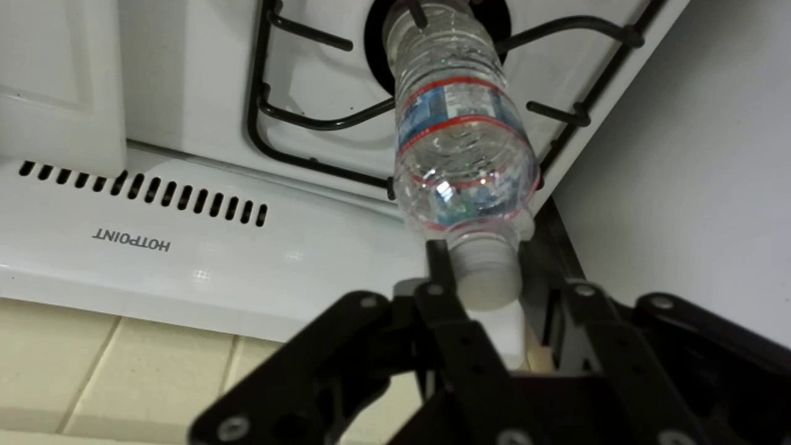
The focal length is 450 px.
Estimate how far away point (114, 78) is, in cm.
26.1
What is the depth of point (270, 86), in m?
0.32
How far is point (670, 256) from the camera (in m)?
0.32
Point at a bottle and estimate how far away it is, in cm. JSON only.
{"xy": [465, 178], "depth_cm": 18.0}
